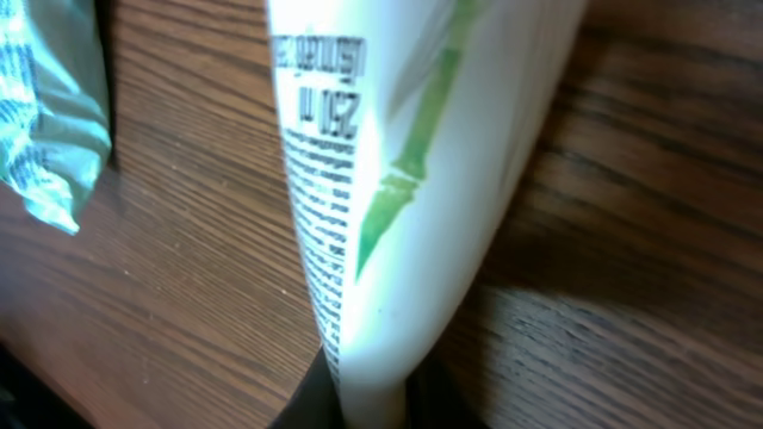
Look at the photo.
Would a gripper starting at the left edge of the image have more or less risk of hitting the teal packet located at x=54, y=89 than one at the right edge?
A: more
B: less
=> A
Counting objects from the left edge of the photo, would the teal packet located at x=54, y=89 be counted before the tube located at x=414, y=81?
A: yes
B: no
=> A
